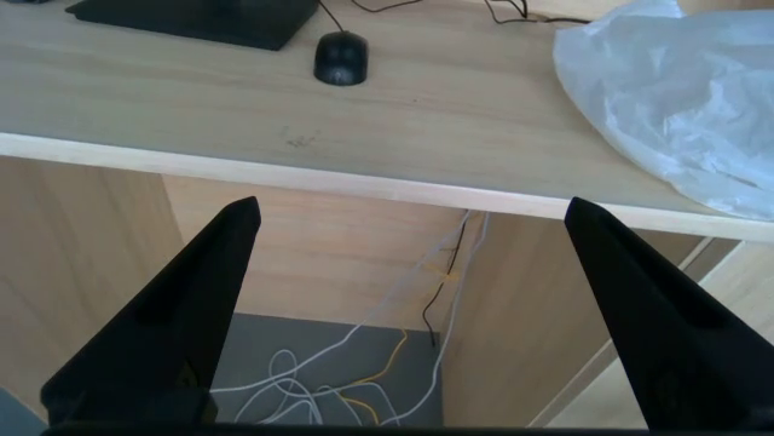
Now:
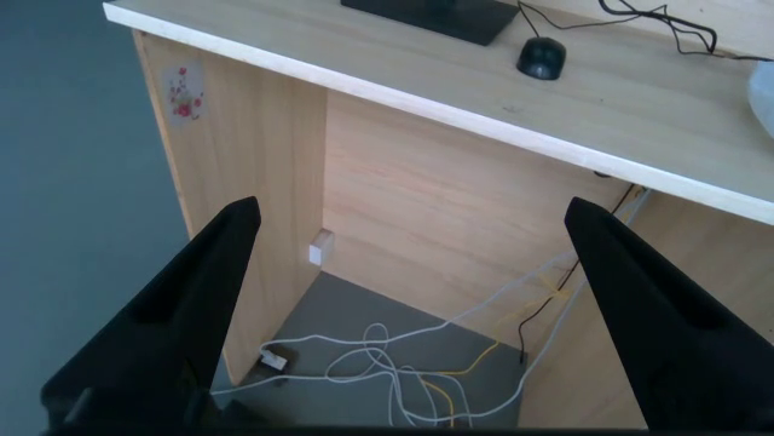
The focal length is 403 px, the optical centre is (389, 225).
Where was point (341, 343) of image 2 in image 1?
[245, 388]
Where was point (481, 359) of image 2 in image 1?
[396, 354]
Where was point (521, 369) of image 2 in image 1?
[435, 353]
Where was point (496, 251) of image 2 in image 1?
[382, 247]
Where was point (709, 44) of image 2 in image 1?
[521, 9]
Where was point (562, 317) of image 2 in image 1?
[460, 296]
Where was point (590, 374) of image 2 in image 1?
[491, 352]
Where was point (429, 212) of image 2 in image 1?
[303, 224]
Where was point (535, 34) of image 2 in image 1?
[336, 26]
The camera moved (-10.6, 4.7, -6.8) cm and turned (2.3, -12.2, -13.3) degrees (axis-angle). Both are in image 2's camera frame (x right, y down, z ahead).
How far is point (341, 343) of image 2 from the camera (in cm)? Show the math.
Match in image 1: (245, 388)
Lens distortion: small
Corrected for the turn = (245, 388) rotated by (-2.3, 12.2, 13.3) degrees = (301, 370)
Shift in x = 301 - 341 = -40 px
Pixels from centre = 301 - 389 = -88 px
Depth = (focal length * move right - pixels from centre * move ahead) / shift = (403 * (-10.6) - (-88) * (-6.8)) / (-40) = (-4271.8 - 598.4) / (-40) = -4870.2 / (-40) = 121.8 cm
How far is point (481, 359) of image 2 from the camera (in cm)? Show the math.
Match in image 1: (396, 354)
Lens distortion: small
Corrected for the turn = (396, 354) rotated by (-2.3, 12.2, 13.3) degrees = (450, 383)
Shift in x = 450 - 481 = -31 px
Pixels from centre = 450 - 389 = 61 px
Depth = (focal length * move right - pixels from centre * move ahead) / shift = (403 * (-10.6) - 61 * (-6.8)) / (-31) = (-4271.8 - (-414.8)) / (-31) = -3857 / (-31) = 124.4 cm
